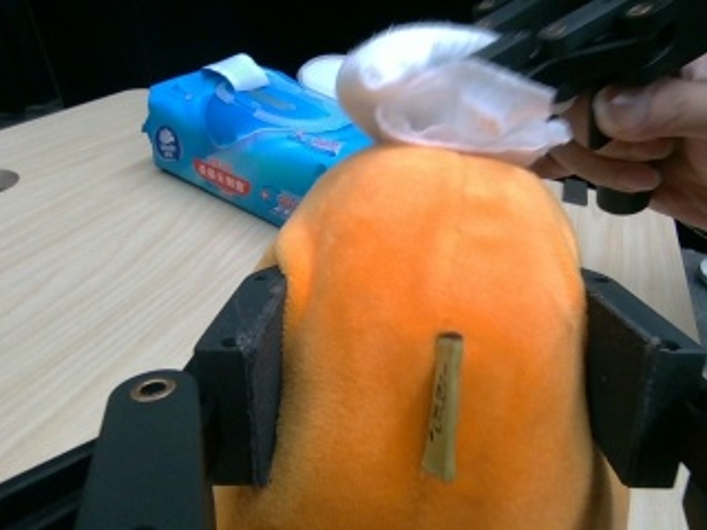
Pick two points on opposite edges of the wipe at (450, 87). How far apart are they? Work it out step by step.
Real size: about 5.6 cm
Endpoints: (341, 69), (550, 104)
Size in pixels = sqrt((550 - 341)^2 + (104 - 69)^2) = 212 px
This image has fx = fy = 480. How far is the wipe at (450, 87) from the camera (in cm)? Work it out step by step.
Depth = focal length * real size / size in pixels = 480 * 5.6 / 212 = 12.7 cm
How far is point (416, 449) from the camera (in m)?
0.081
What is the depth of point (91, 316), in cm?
26.4
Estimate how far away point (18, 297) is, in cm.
27.2
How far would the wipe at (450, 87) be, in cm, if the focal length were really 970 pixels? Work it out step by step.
Depth = focal length * real size / size in pixels = 970 * 5.6 / 212 = 25.6 cm
